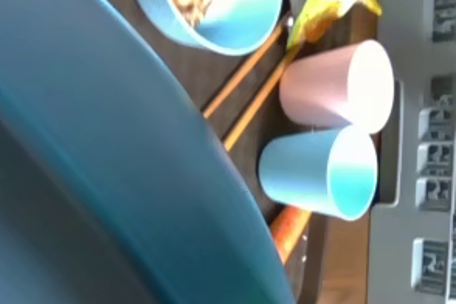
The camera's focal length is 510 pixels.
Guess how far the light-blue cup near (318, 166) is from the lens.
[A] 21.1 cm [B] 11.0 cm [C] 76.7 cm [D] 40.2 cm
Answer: D
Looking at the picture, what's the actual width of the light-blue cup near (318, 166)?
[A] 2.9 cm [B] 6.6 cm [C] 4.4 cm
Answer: B
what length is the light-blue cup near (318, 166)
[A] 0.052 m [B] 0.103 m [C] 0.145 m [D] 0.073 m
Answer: B
